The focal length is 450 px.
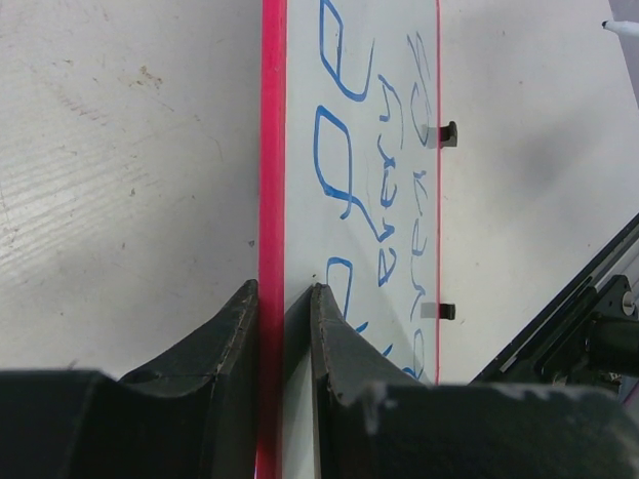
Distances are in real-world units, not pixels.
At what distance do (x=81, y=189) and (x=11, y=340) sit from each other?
0.307ft

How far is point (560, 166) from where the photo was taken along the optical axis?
510 mm

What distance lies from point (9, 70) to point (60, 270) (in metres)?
0.116

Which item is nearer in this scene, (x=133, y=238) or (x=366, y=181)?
(x=366, y=181)

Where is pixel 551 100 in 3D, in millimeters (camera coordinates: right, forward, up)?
(258, 503, 155)

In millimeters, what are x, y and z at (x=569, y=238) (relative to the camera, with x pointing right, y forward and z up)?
(286, 517, 1)

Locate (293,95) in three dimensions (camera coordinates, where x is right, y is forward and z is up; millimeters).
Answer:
(-8, 137, 44)

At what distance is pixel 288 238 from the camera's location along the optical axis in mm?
132

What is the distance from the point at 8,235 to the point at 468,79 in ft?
1.317

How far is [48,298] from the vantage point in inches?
9.75

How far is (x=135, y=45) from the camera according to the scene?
275 mm

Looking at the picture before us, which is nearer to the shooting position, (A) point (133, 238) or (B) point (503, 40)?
(A) point (133, 238)

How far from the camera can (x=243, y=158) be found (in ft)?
1.021

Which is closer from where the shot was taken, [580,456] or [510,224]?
[580,456]

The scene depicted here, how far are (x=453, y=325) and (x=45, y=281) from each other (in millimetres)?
333

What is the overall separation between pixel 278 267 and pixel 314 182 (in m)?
0.038

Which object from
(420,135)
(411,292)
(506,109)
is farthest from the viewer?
(506,109)

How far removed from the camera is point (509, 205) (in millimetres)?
461

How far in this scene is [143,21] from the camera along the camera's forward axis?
277 millimetres

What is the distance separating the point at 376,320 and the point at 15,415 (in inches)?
7.66

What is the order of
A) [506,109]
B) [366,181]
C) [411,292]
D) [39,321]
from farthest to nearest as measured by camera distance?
[506,109]
[411,292]
[39,321]
[366,181]

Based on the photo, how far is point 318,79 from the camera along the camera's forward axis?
0.154m

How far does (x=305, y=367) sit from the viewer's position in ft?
0.449
